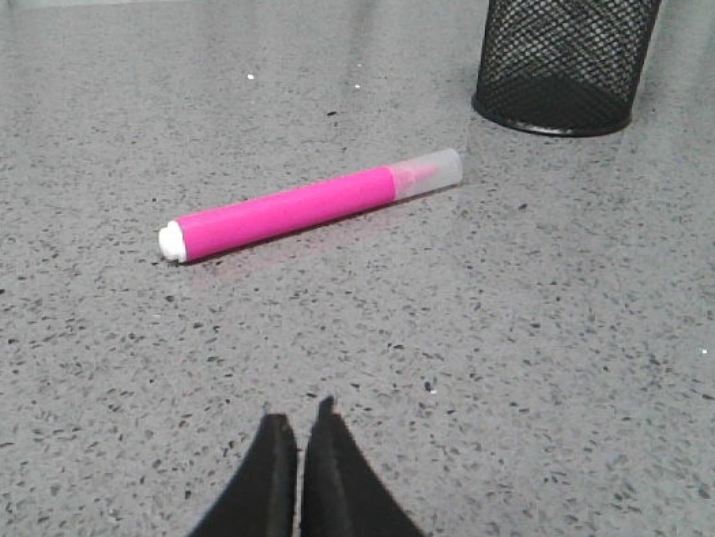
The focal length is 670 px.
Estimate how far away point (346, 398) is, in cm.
18.5
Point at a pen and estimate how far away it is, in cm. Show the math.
Position in the image: (311, 205)
Endpoints: (305, 186), (316, 227)
Size in pixels = sqrt((316 - 305)^2 + (227 - 186)^2) = 42 px
Physical size ≈ 1.6 cm
Distance from the camera = focal length * physical size / size in pixels = 670 * 1.6 / 42 = 25.5 cm
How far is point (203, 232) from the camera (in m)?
0.236
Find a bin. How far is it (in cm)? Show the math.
Position in the image: (568, 47)
Endpoints: (484, 33), (644, 59)
Size in pixels = sqrt((644 - 484)^2 + (59 - 33)^2) = 162 px
Physical size ≈ 7.5 cm
Distance from the camera = focal length * physical size / size in pixels = 670 * 7.5 / 162 = 31.0 cm
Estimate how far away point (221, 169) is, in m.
0.306
